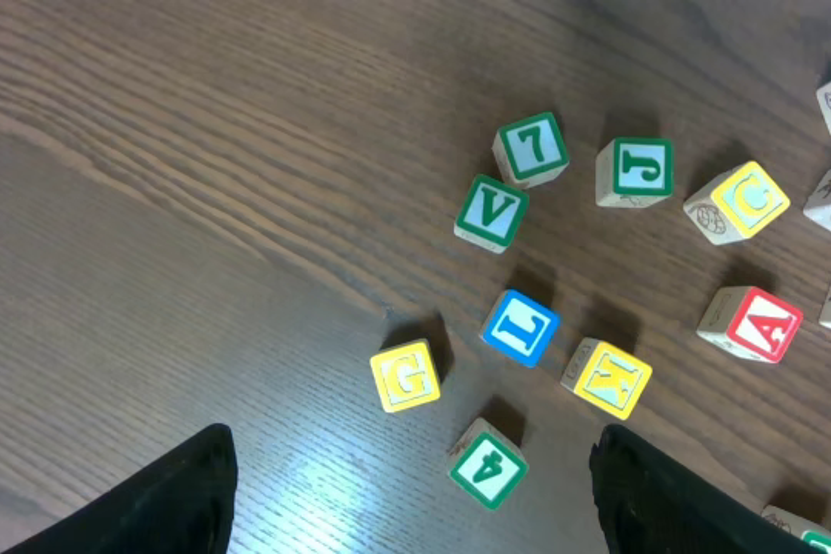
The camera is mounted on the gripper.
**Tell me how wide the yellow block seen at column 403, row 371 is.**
3.0 centimetres.

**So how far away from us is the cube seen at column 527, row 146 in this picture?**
25.8 centimetres.

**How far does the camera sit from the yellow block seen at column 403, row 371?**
25.5 centimetres.

